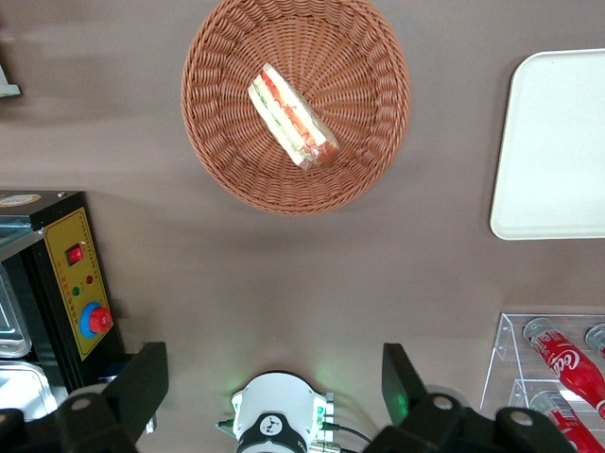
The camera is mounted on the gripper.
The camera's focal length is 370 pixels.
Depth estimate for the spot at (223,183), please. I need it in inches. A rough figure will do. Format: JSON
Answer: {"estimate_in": 20}
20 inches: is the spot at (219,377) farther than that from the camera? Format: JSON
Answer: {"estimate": true}
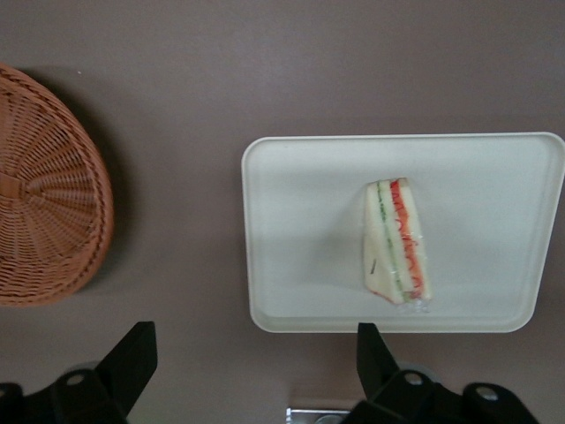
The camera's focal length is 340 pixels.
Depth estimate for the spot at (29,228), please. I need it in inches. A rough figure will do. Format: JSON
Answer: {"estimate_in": 17}
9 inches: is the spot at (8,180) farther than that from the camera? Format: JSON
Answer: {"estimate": true}
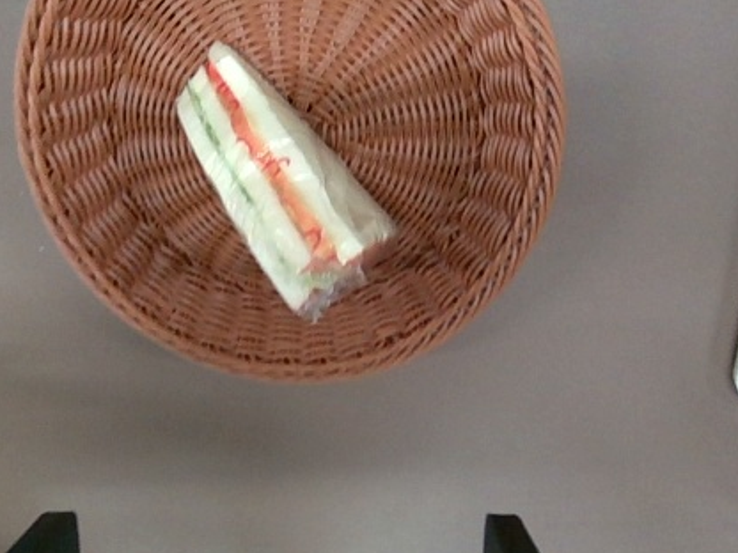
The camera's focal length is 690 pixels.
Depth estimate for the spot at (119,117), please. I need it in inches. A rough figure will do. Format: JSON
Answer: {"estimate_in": 16}
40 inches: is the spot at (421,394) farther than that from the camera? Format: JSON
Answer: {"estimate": false}
